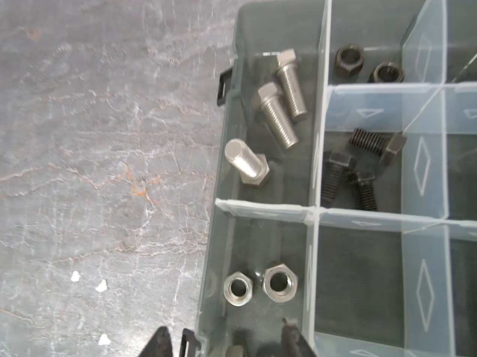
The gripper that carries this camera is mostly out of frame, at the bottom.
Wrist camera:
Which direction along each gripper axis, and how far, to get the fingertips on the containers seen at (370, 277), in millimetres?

right: 104 millimetres, then down: 38 millimetres, then forward: 76 millimetres

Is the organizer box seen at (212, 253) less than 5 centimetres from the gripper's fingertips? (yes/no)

no

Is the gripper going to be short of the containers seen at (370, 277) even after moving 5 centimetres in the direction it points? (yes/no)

yes

